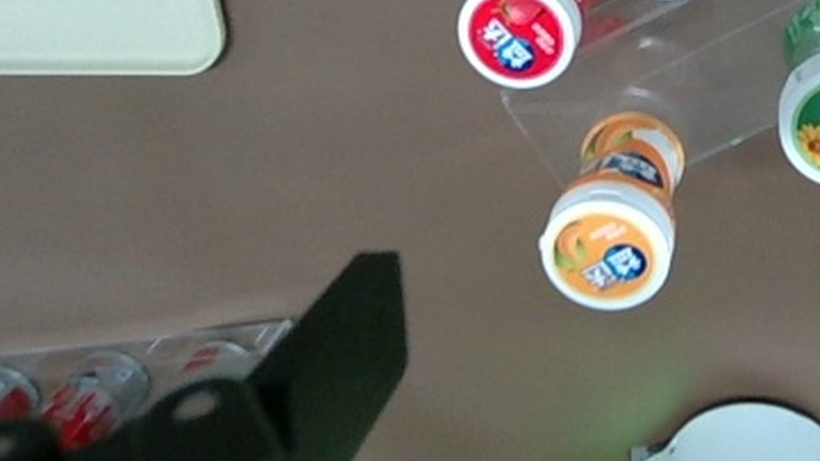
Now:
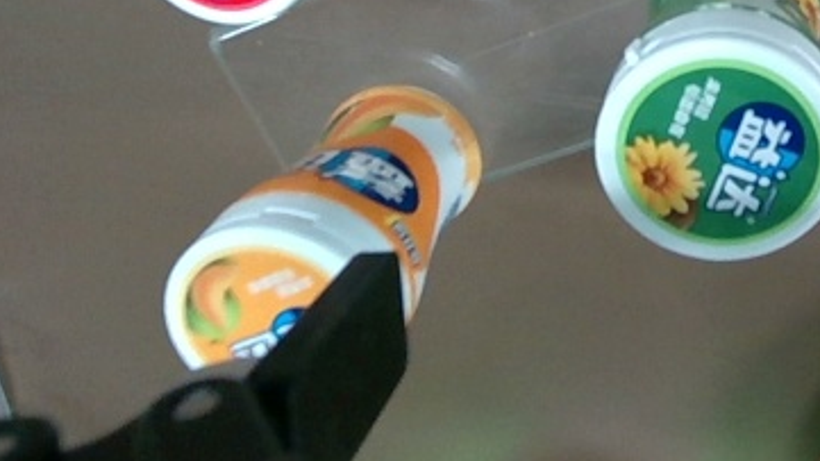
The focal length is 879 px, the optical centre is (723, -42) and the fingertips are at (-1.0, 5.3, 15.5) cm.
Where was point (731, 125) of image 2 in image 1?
out of view
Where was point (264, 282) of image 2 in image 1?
[598, 232]
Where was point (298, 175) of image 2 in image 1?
[600, 172]
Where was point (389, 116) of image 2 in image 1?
[629, 132]
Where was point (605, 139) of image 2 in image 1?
[784, 128]
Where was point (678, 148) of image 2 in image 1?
out of view
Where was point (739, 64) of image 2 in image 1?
out of view
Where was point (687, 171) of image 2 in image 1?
out of view
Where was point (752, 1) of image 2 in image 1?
out of view
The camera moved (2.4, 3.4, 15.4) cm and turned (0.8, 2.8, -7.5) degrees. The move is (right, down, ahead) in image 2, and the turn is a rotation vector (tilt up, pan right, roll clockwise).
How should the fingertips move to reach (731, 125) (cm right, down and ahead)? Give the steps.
Match in image 1: out of view, so can't triangulate
Depth ≈ 18.7 cm
Right of the camera = (x - centre x) · depth / focal length = (731 - 723) · 18.7 / 879 = 0.2 cm
Down from the camera = (y - centre y) · depth / focal length = (125 - (-42)) · 18.7 / 879 = 3.6 cm
Offset = (right, down, depth) - fingertips = (0.2, 3.6, 18.7) - (-1.0, 5.3, 15.5) = (1.2, -1.7, 3.2) cm
If I closed now, would that point be between the fingertips? no
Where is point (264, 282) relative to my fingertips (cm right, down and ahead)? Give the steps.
Match in image 1: (598, 232)
Lens distortion: small
Corrected for the turn = (598, 232) rotated by (-0.8, -2.8, 7.5) degrees = (517, 226)
Disparity in x = 517 - 264 = 253 px
Pixels from centre = 517 - 723 = -206 px
Depth = (focal length · move right - pixels from centre · move ahead) / disparity = (879 · 2.4 - (-206) · 15.4) / 253 = (2109.6 - (-3172.4)) / 253 = 5282 / 253 = 20.9 cm
Right of the camera = (x - centre x) · depth / focal length = (264 - 723) · 20.9 / 879 = -10.9 cm
Down from the camera = (y - centre y) · depth / focal length = (282 - (-42)) · 20.9 / 879 = 7.7 cm
Offset = (right, down, depth) - fingertips = (-10.9, 7.7, 20.9) - (-1.0, 5.3, 15.5) = (-9.9, 2.4, 5.4) cm
If I closed now, would that point be between the fingertips? no
